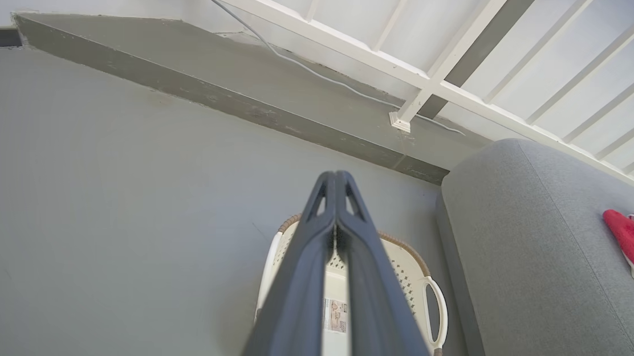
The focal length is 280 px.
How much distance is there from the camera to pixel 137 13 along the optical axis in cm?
72.3

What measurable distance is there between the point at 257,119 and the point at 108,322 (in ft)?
1.729

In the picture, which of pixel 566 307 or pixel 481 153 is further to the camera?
pixel 481 153

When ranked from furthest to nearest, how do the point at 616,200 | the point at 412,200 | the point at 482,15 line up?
the point at 412,200
the point at 482,15
the point at 616,200

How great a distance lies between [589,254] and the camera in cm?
40.8

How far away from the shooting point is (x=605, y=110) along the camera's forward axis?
821 millimetres

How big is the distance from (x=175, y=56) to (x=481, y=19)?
775 millimetres

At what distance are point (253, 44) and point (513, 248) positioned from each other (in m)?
0.875

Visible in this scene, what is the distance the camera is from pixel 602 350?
346 millimetres

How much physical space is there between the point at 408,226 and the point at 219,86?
61.8 cm

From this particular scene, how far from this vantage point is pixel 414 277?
512 mm

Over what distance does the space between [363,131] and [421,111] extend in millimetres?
388

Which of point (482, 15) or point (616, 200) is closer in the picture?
point (616, 200)

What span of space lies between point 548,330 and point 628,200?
1.173 feet

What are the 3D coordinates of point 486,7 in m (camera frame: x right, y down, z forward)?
(0.410, -0.415, 0.627)

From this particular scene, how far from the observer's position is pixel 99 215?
49.1cm

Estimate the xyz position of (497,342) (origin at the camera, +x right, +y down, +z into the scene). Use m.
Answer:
(0.311, 0.284, 0.469)

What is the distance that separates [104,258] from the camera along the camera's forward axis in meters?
0.459

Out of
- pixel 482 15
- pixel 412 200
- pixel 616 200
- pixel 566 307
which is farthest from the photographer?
pixel 412 200

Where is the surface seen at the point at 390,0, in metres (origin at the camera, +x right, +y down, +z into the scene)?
(0.235, -0.571, 0.846)

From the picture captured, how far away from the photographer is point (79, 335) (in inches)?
15.55

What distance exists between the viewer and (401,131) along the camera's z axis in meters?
0.898
